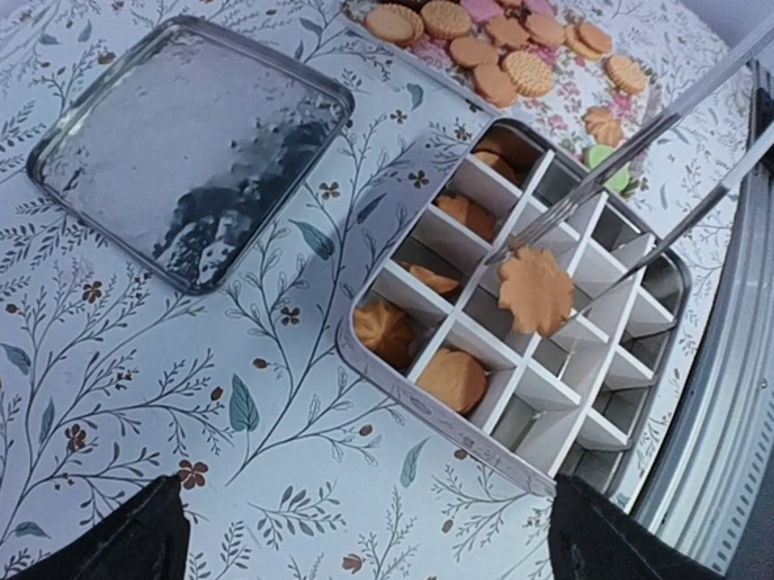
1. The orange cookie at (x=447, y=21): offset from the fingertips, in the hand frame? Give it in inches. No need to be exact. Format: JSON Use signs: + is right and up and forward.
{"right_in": 3, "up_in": 6, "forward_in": 13}
